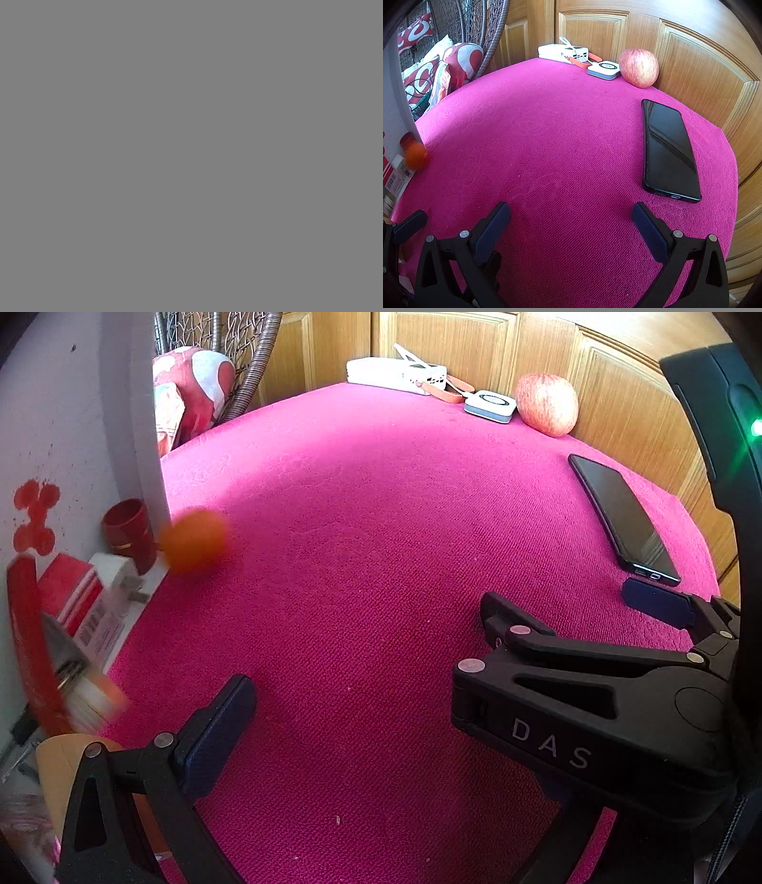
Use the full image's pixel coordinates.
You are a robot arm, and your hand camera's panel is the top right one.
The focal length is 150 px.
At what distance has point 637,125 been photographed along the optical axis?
0.579ft

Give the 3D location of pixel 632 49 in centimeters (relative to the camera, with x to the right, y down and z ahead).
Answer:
(11.6, -20.7, 19.8)

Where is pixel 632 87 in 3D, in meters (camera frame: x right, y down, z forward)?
(0.120, -0.140, 0.242)

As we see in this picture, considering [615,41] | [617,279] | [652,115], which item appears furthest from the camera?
[615,41]

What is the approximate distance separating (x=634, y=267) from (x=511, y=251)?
9.6 centimetres

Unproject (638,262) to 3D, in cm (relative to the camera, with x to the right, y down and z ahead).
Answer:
(5.2, 7.9, 8.4)

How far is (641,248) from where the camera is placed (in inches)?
3.58

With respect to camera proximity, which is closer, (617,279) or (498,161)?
(617,279)

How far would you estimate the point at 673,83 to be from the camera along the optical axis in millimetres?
225

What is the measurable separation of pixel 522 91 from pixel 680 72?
1.059 feet

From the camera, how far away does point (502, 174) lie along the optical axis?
0.431 feet

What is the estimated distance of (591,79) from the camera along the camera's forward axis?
25.8 centimetres

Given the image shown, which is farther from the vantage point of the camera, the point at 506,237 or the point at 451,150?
the point at 451,150

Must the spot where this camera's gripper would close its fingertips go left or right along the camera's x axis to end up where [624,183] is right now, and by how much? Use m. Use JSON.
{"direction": "right", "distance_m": 0.048}

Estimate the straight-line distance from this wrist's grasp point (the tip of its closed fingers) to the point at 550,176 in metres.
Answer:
0.03

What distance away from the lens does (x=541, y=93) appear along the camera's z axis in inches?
8.68

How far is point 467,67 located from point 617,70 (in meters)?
0.37

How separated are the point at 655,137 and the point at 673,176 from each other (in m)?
0.05

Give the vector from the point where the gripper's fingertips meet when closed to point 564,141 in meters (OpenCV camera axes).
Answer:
(-0.008, -0.057, 0.029)

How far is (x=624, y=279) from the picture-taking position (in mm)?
76

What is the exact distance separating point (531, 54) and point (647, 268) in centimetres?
64.4

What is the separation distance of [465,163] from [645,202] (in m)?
0.19

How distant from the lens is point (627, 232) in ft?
0.33

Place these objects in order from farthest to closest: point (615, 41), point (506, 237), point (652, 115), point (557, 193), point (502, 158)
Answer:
point (615, 41), point (652, 115), point (502, 158), point (557, 193), point (506, 237)

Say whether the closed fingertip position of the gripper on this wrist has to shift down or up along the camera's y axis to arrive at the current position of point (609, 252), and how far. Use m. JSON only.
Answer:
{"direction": "down", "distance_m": 0.034}

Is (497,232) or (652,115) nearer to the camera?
(497,232)

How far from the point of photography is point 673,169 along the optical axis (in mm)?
123
